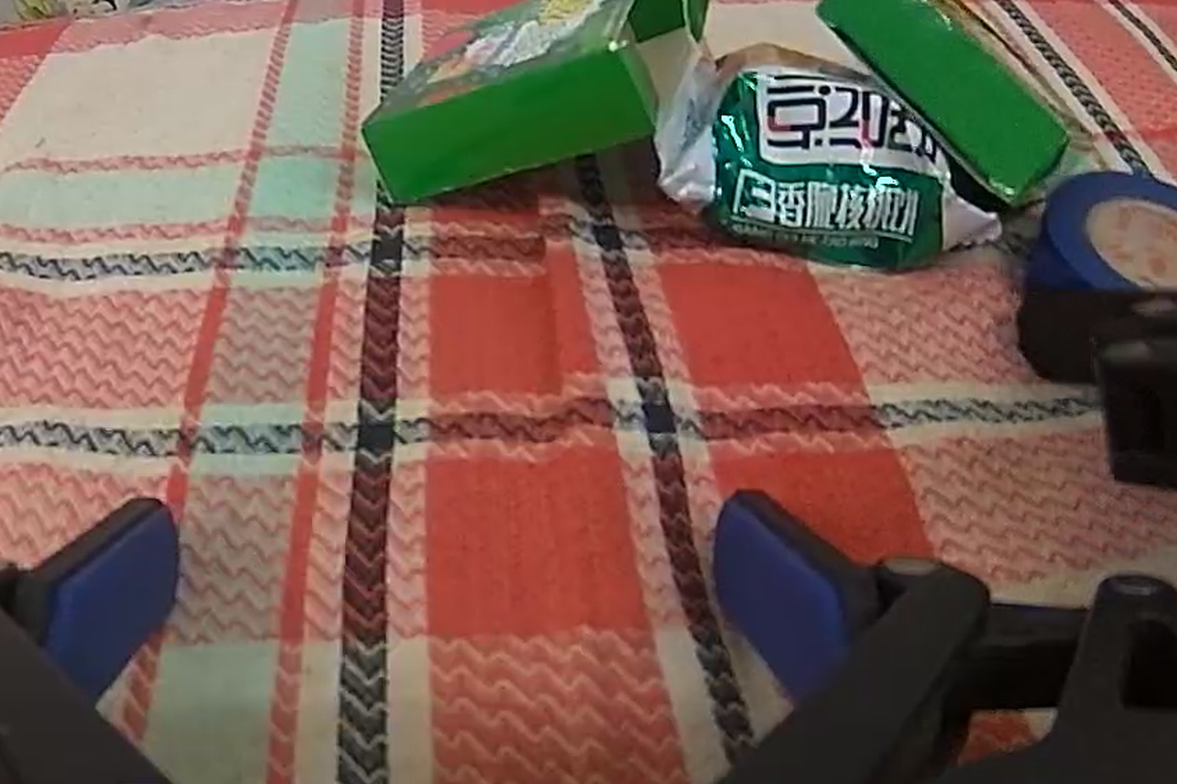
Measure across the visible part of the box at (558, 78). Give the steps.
Real size: about 7.8 cm
Edges: (368, 147), (704, 26)
Apparent size = sqrt((704 - 368)^2 + (147 - 26)^2) = 357 px
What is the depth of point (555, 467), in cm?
16.3
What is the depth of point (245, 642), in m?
0.139
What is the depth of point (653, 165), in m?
0.232
